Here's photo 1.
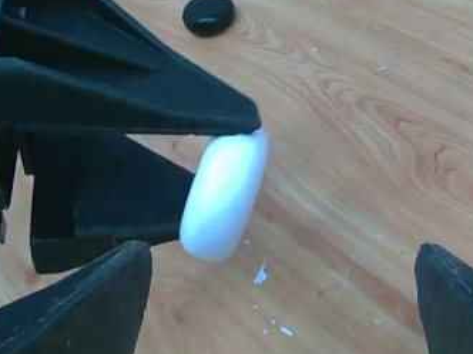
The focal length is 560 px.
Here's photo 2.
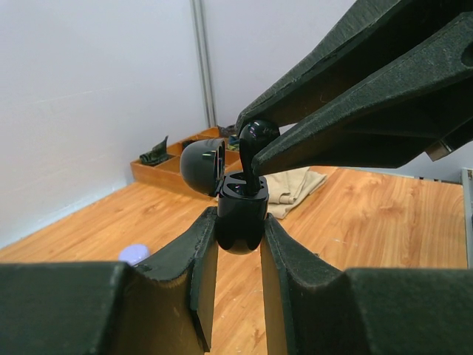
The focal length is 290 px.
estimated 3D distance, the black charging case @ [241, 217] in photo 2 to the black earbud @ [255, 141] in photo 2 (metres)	0.030
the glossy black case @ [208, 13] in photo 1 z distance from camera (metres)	0.508
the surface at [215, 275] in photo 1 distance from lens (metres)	0.366
